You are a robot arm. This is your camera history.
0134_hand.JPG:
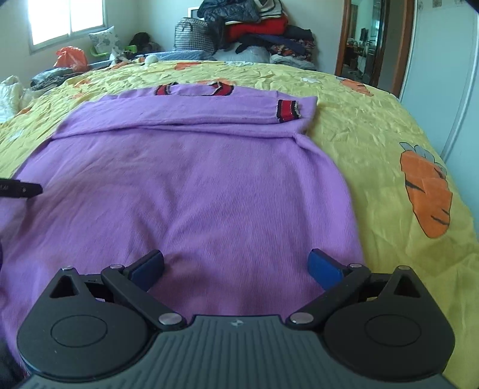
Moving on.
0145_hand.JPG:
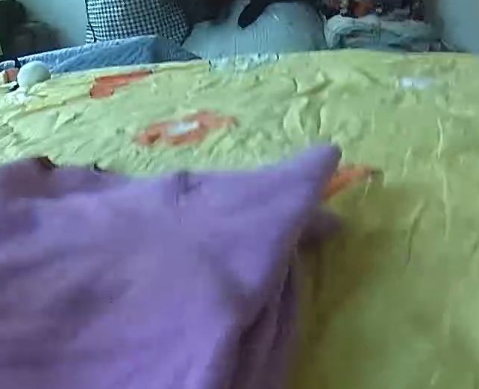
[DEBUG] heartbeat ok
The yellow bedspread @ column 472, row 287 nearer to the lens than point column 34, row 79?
Yes
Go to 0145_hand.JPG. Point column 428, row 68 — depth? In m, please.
0.672 metres
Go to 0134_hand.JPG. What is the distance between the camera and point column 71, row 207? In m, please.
0.173 metres
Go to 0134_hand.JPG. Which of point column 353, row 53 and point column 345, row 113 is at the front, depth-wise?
Point column 345, row 113
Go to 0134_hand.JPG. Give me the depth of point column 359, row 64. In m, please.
3.106 metres
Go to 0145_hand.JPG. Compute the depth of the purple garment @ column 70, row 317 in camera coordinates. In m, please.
0.205 metres
